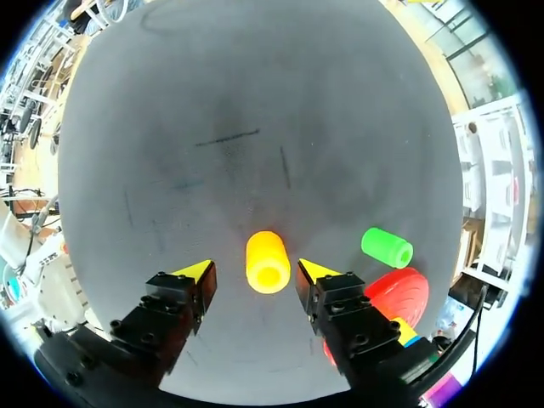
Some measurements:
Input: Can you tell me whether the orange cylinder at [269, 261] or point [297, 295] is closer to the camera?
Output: The orange cylinder at [269, 261]
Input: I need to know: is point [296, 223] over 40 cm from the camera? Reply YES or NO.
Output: NO
